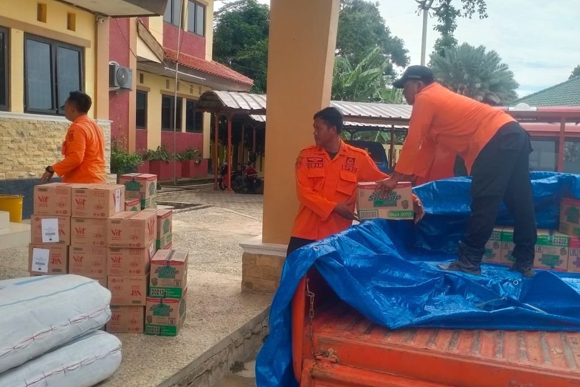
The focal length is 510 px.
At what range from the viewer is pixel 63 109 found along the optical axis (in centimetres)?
904

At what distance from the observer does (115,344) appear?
9.57 ft

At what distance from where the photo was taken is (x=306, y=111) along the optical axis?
4.49 m

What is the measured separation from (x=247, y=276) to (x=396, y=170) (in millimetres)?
1933

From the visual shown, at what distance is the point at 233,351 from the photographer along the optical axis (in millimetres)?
3853

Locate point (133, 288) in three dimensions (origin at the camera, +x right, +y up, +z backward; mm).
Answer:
(-1048, -639, -3443)

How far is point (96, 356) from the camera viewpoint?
9.04ft

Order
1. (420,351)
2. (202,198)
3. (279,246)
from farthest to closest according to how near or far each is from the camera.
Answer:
(202,198) → (279,246) → (420,351)

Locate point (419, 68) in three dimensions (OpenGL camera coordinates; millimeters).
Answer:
(938, 901, -3721)

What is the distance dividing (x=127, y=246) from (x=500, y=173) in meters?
2.45

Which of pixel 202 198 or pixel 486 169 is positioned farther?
pixel 202 198

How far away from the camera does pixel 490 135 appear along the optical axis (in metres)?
3.30

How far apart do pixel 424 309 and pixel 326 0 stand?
2.88 m

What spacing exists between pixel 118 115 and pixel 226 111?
10.7 feet

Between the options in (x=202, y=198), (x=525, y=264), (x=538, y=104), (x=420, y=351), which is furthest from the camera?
(x=538, y=104)

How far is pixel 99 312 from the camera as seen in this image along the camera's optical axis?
9.49 ft

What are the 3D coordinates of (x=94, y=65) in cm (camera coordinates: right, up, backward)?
(-367, 240, -968)

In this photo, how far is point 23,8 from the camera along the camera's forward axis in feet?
26.7

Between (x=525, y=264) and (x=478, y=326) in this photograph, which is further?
(x=525, y=264)

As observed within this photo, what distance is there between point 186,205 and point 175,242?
13.6 ft

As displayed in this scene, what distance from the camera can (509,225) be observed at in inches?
153

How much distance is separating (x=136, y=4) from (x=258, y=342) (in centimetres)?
682

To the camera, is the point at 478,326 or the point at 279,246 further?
the point at 279,246
